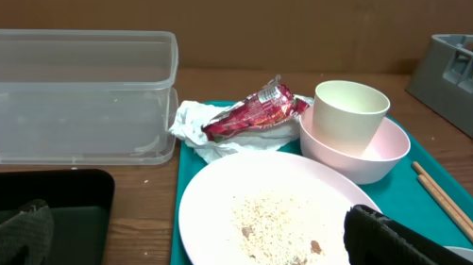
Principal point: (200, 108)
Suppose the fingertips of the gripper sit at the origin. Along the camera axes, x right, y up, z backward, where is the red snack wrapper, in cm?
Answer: (8.1, 3.6, -26.4)
